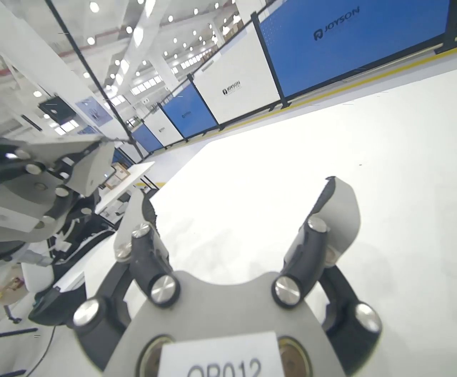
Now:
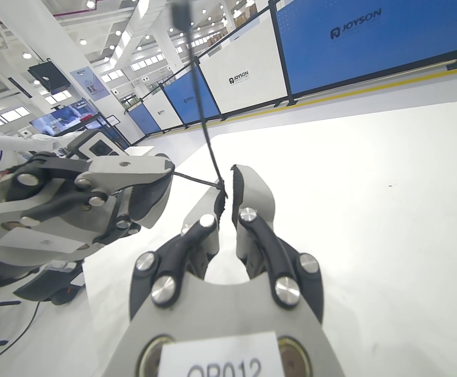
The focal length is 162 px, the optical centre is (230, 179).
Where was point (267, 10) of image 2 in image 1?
[251, 23]
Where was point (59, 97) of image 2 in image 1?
[67, 127]
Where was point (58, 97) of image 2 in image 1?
[66, 127]
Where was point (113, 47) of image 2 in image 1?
[114, 75]
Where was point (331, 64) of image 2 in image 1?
[319, 63]
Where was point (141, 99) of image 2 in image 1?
[142, 119]
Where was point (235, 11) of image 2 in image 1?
[224, 28]
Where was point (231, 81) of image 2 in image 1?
[224, 92]
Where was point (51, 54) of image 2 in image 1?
[58, 89]
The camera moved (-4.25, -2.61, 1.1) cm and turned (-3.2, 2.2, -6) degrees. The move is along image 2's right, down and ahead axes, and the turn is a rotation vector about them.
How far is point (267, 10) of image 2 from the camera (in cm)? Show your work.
In image 1: (251, 23)
Lens distortion: small
With the camera's turn undone = (251, 23) rotated by (3.2, -2.2, 6) degrees = (263, 9)
Shift in x = 263 - 267 = -4 px, too small to triangulate
Depth ≈ 173.1 cm
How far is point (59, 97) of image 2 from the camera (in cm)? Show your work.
In image 1: (67, 127)
Lens distortion: too large to triangulate
Depth ≈ 414.3 cm
